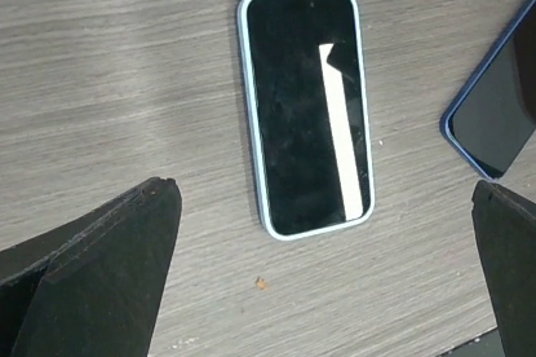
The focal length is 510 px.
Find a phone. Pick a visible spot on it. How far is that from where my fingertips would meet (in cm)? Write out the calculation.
Where the fingertips would meet: pixel (325, 190), depth ≈ 14.9 cm
Phone: pixel (300, 35), depth ≈ 30.5 cm
Forward = object depth - fingertip depth = 30.5 - 14.9 = 15.6 cm
Right of the fingertips ≈ -1.9 cm
Down from the fingertips ≈ -7.4 cm
Distance = sqrt(forward^2 + right^2 + down^2) = sqrt(15.6^2 + (-1.9)^2 + (-7.4)^2) = 17.4 cm
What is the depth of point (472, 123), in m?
0.370
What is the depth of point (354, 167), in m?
0.327
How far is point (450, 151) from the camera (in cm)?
37.3
